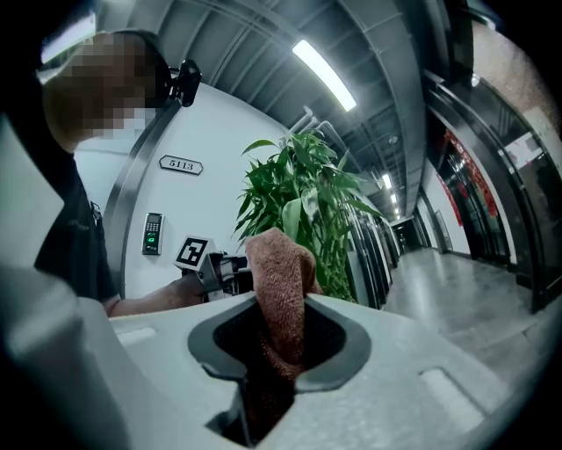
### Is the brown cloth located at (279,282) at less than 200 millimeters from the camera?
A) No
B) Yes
B

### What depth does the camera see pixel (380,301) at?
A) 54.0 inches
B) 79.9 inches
B

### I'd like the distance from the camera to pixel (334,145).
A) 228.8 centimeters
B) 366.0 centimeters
A

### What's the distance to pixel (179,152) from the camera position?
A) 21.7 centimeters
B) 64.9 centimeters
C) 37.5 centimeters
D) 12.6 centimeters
B

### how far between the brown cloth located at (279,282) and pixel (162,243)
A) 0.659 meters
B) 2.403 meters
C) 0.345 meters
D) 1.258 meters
A

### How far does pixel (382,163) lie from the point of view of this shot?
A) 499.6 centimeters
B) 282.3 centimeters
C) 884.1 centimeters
B

